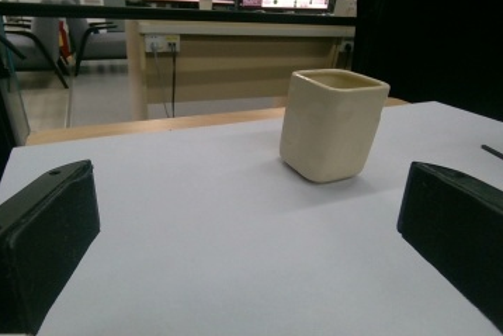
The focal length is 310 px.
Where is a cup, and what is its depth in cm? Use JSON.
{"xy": [333, 124], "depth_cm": 29.9}
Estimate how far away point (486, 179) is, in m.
0.373
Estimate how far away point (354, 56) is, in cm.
158.2
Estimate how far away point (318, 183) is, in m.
0.344
